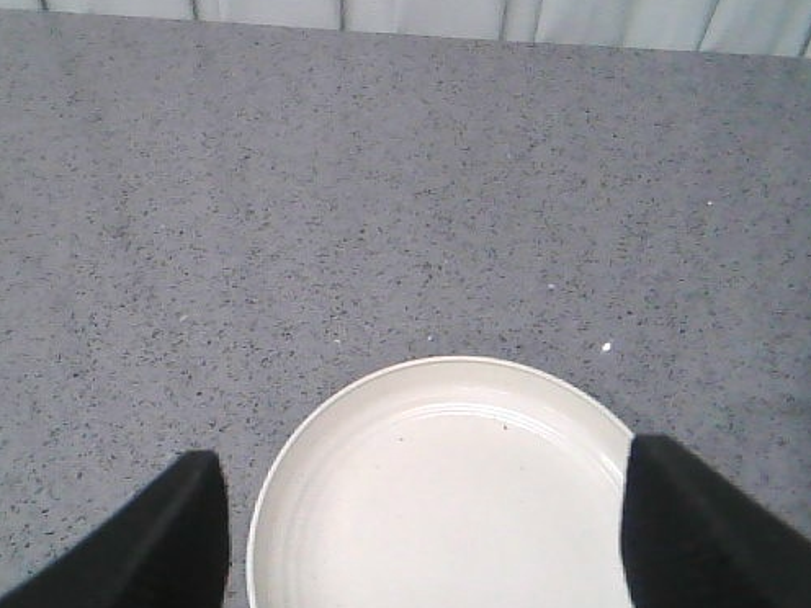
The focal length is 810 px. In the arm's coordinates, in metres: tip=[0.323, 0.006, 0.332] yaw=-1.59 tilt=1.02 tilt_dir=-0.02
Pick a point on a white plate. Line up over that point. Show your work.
White plate: at (458, 558)
Going straight down, the gripper lands: below the image
Error right in the image ≈ 0.024 m
Error up in the image ≈ 0.079 m
Image right, in the arm's axes = (cos(yaw), sin(yaw)) = (cos(-1.59), sin(-1.59)) = (-0.019, -1.000)
Image up, in the arm's axes = (-sin(yaw), cos(yaw)) = (1.000, -0.019)
Move = error right × image right + error up × image up = 0.024 × (-0.019, -1.000) + 0.079 × (1.000, -0.019) = (0.079, -0.026) m
Goal = tip + move = (0.323, 0.006) + (0.079, -0.026) = (0.402, -0.020) m
Length of the move = √(0.079² + (-0.026)²) = 0.083 m
Lined up to begin with (within 0.02 m)? 0.083 ≥ 0.02, so no
